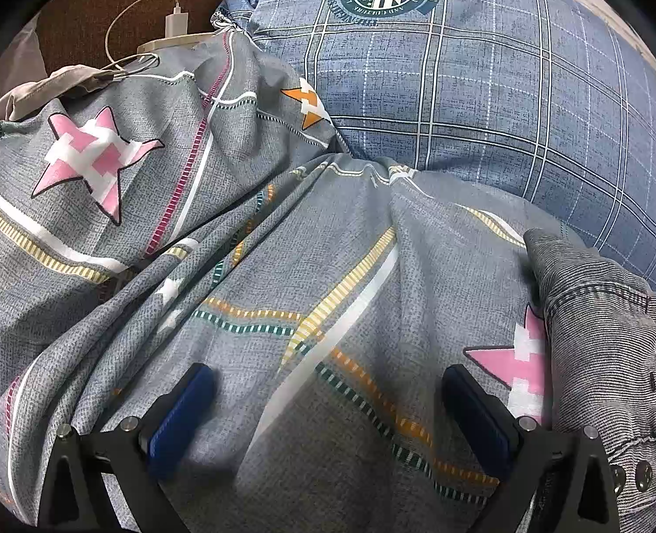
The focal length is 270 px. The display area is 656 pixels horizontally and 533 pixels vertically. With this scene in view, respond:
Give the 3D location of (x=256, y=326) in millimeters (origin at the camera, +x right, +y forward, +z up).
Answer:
(-35, 127, -29)

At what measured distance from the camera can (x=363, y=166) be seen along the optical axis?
304 millimetres

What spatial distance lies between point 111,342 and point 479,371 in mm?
179

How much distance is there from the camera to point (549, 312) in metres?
0.11

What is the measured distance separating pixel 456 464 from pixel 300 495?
60 millimetres

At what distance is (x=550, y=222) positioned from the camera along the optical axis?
24.7cm

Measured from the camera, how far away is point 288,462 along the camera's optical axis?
0.07 meters

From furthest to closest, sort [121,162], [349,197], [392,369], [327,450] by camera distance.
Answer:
1. [349,197]
2. [121,162]
3. [392,369]
4. [327,450]

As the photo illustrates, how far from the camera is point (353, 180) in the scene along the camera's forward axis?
0.26 metres

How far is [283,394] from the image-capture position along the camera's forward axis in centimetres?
9.0

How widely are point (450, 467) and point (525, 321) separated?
0.339 ft

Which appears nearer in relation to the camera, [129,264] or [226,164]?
[129,264]

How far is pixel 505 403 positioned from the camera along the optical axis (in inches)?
3.72

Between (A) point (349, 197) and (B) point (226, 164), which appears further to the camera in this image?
(A) point (349, 197)

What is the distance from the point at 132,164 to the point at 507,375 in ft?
0.84

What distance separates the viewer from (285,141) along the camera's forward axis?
26.2cm

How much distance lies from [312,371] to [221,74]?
31.9 cm

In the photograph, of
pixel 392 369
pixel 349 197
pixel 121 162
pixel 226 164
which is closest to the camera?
pixel 392 369

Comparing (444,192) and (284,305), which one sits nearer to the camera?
(284,305)

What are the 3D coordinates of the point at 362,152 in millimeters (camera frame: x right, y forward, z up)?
(48, 347, 158)

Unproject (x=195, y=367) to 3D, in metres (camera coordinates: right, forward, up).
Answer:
(-0.053, 0.092, -0.040)

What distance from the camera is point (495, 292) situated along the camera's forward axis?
148 millimetres

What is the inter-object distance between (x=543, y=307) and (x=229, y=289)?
0.18m
